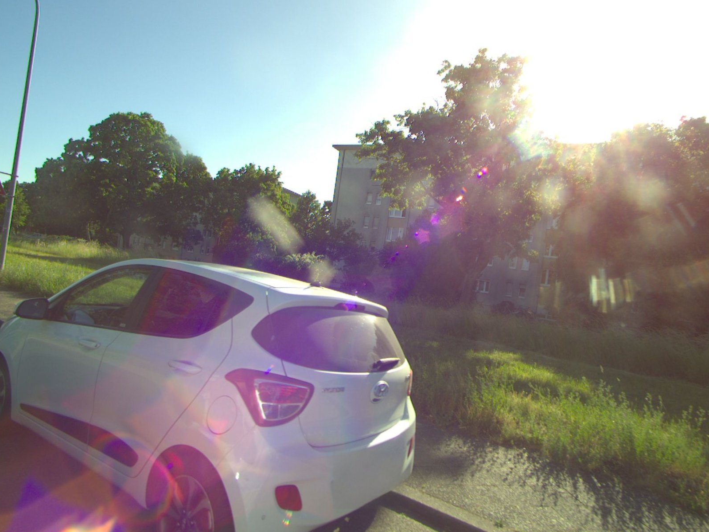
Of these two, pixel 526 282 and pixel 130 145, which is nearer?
pixel 526 282

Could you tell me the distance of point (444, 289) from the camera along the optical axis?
106 feet

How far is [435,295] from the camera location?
31.9 meters

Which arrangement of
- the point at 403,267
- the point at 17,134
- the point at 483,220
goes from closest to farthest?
the point at 17,134
the point at 483,220
the point at 403,267

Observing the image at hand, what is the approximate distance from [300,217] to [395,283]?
3989 cm

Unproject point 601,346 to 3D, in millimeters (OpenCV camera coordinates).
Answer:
(6810, 2119, 11743)

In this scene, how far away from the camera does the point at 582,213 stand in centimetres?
2351

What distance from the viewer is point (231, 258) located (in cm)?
5837

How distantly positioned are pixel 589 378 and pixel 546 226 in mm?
35789

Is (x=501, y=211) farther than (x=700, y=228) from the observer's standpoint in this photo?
No

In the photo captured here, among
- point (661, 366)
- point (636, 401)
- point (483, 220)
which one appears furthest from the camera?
point (483, 220)

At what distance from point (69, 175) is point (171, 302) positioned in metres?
52.1

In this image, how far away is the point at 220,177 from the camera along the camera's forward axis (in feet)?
186

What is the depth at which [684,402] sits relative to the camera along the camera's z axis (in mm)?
7188

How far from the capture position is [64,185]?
169ft

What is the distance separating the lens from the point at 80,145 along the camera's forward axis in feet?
155

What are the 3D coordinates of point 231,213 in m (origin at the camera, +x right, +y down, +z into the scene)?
(-14.57, -5.96, 52.76)

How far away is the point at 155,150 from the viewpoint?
164 ft

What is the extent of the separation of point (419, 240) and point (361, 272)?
18.0ft

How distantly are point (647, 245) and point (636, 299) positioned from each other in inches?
119

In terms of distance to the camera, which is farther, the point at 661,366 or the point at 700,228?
the point at 700,228

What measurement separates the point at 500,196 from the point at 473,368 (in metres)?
11.5

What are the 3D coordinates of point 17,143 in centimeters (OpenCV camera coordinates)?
(-964, -336, 1302)
